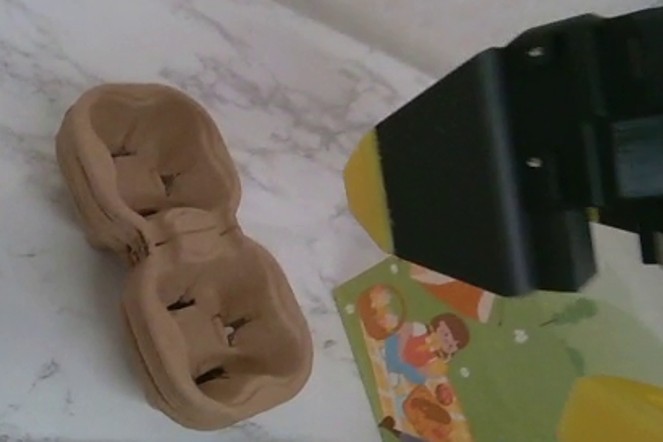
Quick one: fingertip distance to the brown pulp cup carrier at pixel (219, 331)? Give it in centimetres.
30.6 cm away.
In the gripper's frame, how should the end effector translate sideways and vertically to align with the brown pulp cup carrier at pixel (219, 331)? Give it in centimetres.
Move 1.9 cm left and 19.1 cm down.
